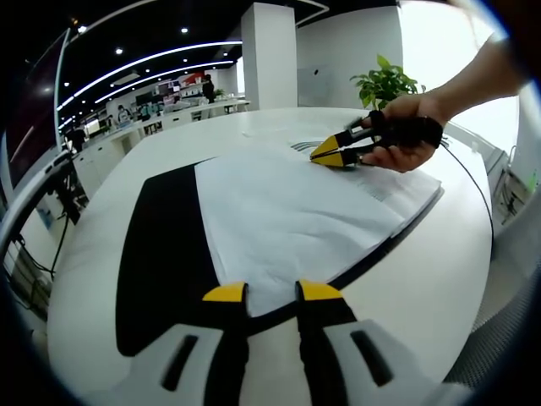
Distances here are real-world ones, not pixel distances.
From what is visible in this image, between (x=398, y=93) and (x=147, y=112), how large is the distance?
5.889 metres

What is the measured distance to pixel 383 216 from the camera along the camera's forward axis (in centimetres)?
16.5

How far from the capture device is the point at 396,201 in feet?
0.595

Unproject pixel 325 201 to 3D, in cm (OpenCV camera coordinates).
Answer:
(6.0, -0.1, 19.3)

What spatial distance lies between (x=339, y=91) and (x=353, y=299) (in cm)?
325.5

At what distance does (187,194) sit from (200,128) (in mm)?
529

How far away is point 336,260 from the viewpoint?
0.134 metres

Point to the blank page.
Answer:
[288,211]

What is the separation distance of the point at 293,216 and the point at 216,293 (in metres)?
0.111

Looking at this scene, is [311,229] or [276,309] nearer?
[276,309]

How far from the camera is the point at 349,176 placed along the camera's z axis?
0.234 meters

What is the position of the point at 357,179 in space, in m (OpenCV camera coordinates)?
(0.117, -0.032, 0.226)

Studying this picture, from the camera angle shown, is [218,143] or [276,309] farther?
[218,143]

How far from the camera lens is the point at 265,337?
92mm

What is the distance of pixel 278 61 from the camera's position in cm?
219.3

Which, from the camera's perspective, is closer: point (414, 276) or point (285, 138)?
point (414, 276)

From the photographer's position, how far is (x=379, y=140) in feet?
0.718

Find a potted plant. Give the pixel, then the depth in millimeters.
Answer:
(384, 82), 578 millimeters

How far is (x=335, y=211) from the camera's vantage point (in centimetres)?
17.8
